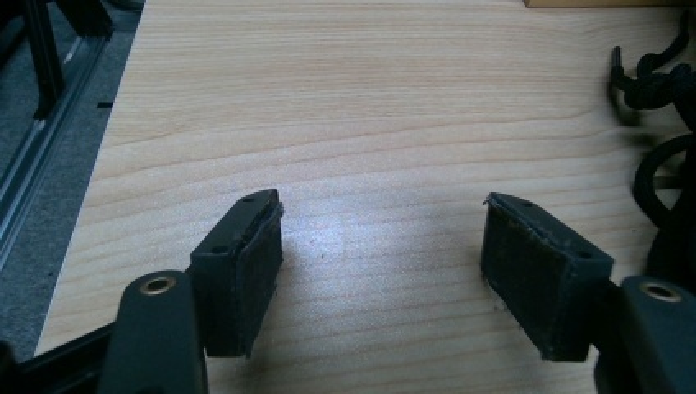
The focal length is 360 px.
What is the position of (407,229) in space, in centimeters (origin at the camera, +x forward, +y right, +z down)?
(11.6, 1.9, 1.0)

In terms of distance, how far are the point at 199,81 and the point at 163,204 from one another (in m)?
0.056

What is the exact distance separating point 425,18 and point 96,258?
0.544ft

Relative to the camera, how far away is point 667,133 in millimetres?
140

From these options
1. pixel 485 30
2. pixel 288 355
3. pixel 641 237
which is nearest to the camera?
pixel 288 355

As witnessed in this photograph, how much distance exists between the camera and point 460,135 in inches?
5.31

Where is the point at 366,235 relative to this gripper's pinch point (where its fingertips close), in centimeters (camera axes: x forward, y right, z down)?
(0.1, -0.4, 0.5)

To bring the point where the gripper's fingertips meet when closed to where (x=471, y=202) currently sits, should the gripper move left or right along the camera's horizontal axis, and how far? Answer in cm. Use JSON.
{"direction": "right", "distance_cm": 3.2}

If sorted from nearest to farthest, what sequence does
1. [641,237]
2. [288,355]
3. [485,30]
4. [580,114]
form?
[288,355], [641,237], [580,114], [485,30]

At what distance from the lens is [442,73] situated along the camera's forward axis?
0.495 ft

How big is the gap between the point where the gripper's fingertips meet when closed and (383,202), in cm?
0.9

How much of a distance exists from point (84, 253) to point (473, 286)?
12.0 cm

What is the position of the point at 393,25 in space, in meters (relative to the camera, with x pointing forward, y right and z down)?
(0.166, 0.021, -0.080)

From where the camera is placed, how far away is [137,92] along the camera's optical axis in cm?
14.1

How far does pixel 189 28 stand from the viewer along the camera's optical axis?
160 millimetres

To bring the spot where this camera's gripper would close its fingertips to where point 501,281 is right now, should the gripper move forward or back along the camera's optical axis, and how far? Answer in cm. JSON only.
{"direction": "back", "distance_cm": 2.8}

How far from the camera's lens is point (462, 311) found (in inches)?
4.13

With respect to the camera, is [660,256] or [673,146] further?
[673,146]

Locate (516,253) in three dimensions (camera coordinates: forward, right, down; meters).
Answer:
(0.080, 0.038, 0.013)

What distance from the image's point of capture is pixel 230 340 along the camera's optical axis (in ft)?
0.223

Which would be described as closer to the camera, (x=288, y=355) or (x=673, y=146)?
(x=288, y=355)

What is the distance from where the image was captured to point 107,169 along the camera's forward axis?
0.123m

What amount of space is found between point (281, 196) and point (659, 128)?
15.0 centimetres

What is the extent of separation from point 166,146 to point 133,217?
0.028 m

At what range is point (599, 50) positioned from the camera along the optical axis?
0.163 meters
